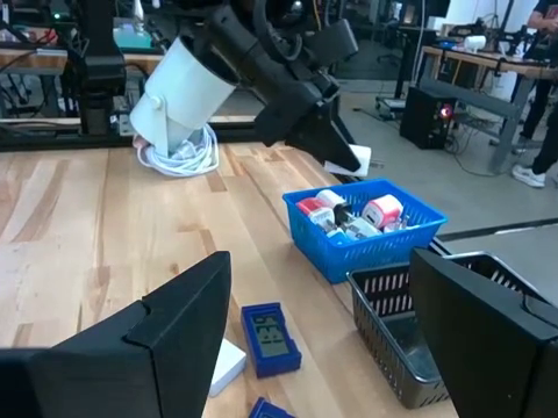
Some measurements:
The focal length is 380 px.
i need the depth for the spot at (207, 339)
~3.4 in

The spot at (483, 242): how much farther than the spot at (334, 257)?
~68.8 in

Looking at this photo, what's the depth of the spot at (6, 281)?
~14.2 in

